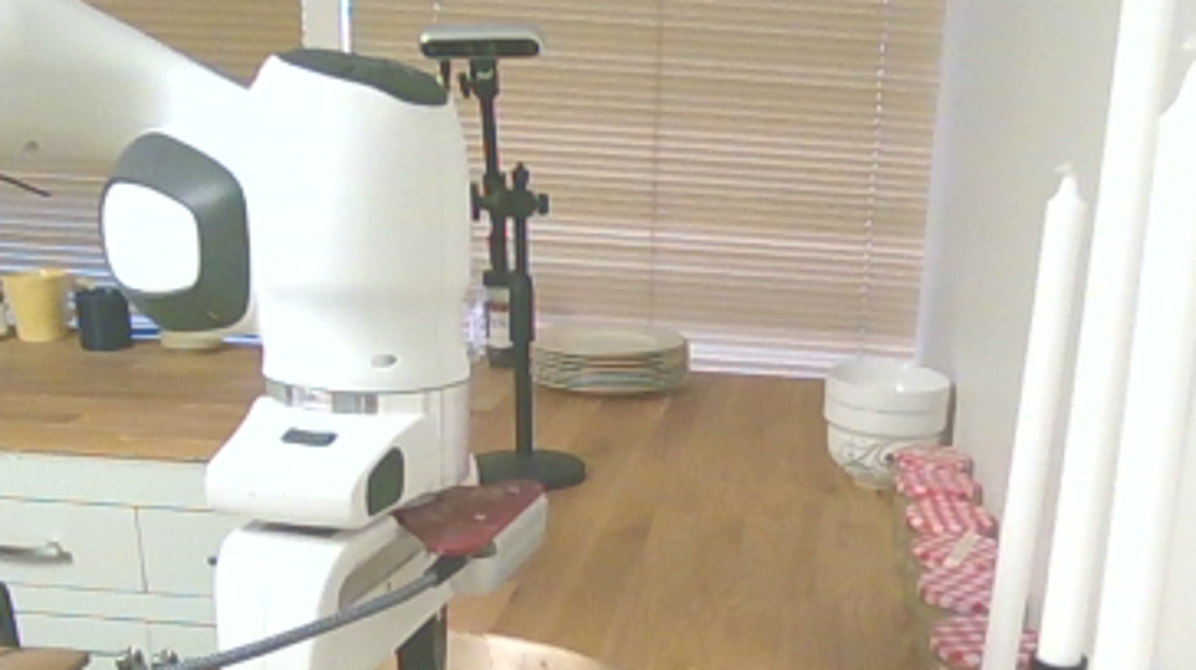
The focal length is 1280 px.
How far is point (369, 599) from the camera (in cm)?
54.4
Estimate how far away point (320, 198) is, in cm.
49.5
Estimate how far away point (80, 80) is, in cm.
66.1
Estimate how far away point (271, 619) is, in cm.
48.8
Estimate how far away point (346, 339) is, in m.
0.513
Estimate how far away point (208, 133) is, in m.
0.531
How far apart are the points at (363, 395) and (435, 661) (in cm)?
17.6
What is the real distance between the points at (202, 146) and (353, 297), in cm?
9.8
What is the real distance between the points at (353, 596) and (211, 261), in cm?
14.7
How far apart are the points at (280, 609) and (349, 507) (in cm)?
4.7
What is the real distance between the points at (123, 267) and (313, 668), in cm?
20.1
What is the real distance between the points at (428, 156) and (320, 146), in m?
0.041
